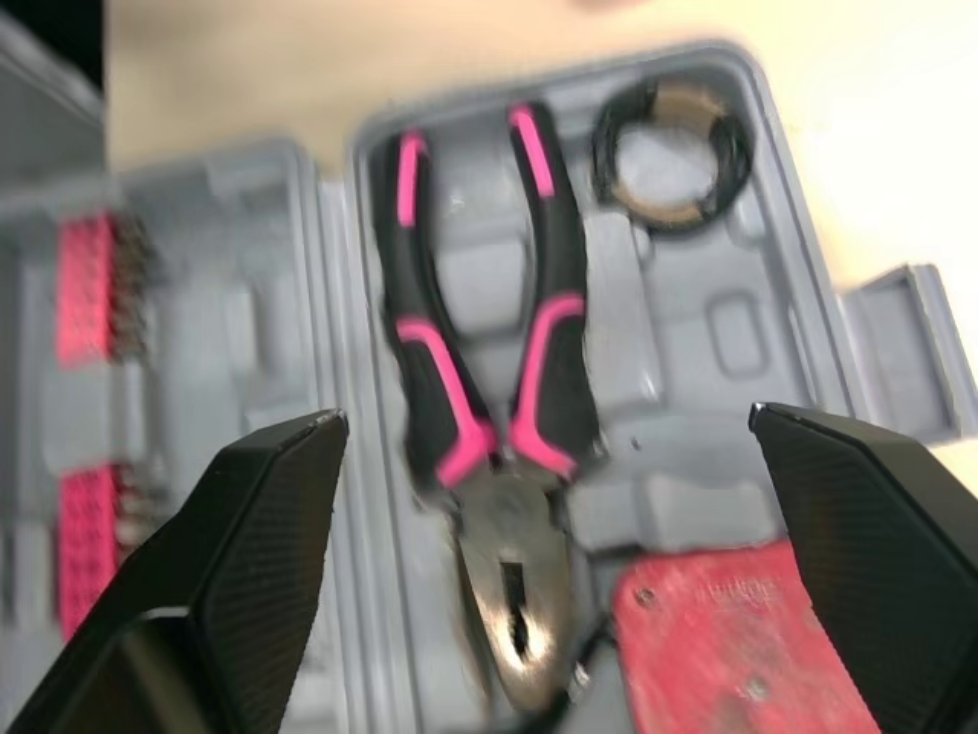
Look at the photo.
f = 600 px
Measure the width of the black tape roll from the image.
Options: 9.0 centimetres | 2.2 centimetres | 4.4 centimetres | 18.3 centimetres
4.4 centimetres
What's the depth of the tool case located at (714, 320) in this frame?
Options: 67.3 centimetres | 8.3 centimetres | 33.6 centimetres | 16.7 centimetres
16.7 centimetres
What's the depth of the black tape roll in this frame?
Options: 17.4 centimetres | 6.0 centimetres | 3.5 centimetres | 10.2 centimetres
17.4 centimetres
